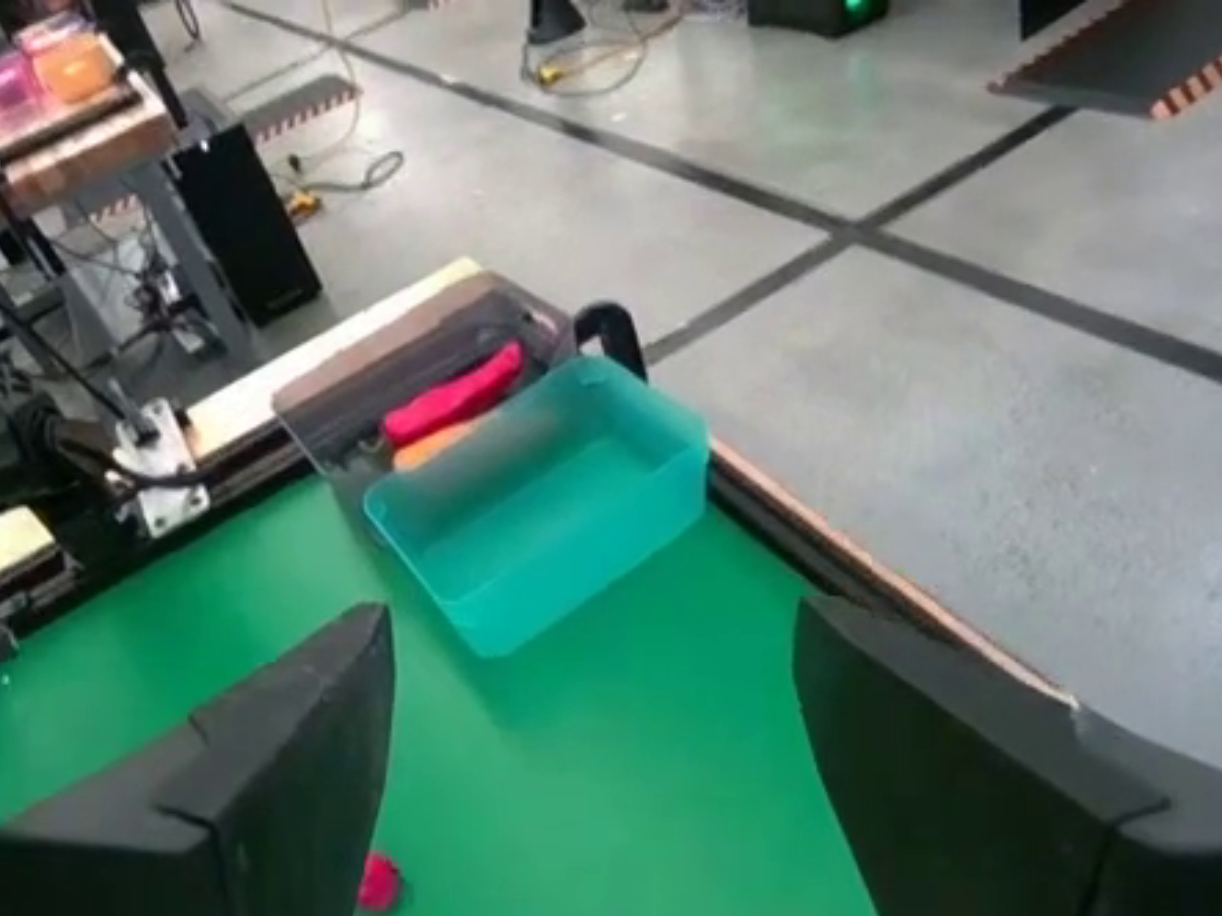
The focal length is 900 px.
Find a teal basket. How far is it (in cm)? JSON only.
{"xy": [536, 511], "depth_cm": 60.6}
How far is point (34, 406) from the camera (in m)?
0.61
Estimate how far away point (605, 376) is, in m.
0.60
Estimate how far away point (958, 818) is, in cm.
7.3
